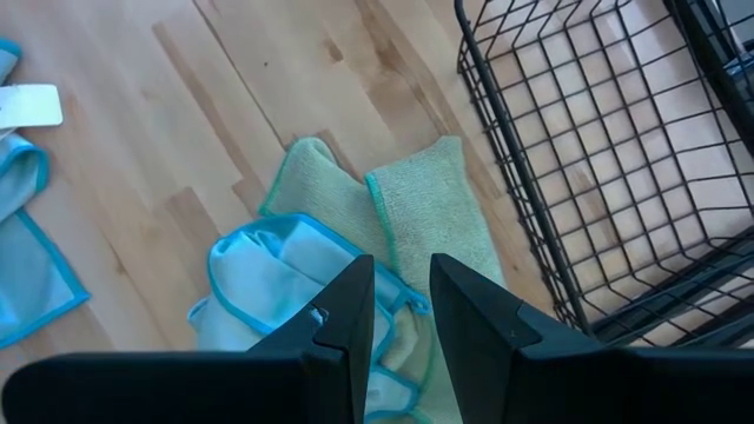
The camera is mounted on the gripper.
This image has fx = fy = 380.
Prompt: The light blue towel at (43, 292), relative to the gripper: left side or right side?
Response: left

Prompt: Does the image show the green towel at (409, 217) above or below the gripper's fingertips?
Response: above

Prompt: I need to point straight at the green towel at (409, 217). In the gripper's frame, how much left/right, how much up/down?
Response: right by 1.4 cm, down by 4.7 cm

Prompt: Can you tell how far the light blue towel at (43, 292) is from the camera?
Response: roughly 32.8 cm

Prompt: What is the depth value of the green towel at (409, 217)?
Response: roughly 28.0 cm

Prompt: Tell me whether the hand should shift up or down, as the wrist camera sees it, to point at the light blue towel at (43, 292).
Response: down

